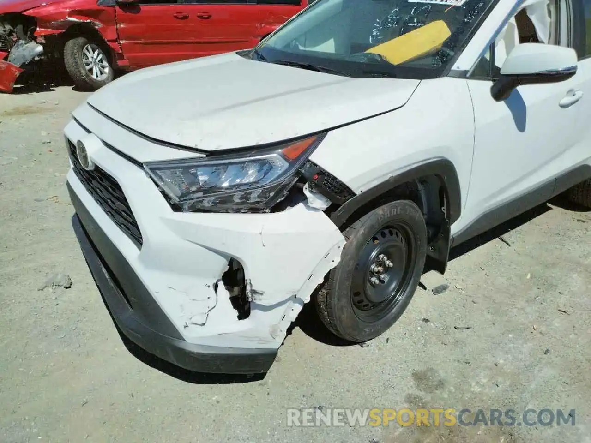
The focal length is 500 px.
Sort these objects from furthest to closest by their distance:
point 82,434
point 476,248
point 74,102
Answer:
point 74,102, point 476,248, point 82,434

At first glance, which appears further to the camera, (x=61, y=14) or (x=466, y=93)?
(x=61, y=14)

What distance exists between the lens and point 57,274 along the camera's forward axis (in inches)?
120

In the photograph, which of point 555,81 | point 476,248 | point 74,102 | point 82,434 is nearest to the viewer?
point 82,434

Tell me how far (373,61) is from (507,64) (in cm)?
64

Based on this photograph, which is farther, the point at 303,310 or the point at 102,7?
the point at 102,7

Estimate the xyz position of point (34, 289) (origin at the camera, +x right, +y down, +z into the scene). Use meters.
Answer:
(-1.54, 0.40, 2.93)

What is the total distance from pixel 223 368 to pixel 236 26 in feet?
21.3

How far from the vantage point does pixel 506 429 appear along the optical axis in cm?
218

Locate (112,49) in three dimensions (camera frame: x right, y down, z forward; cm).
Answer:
(-264, -248, 715)

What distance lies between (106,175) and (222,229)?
2.24 feet

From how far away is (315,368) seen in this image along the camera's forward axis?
2.46 metres

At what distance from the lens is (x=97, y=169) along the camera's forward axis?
7.28 ft

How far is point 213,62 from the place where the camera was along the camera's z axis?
9.70 ft

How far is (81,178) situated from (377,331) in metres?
1.73

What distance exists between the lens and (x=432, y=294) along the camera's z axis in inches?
119

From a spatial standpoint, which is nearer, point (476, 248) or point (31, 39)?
point (476, 248)

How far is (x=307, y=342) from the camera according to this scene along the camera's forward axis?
2619 mm

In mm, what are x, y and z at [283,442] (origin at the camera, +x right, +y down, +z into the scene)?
(-52, 933, 2094)

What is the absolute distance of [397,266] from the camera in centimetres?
257

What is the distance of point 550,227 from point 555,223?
3.7 inches

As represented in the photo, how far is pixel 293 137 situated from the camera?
1895 mm

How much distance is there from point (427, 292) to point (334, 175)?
4.80 ft
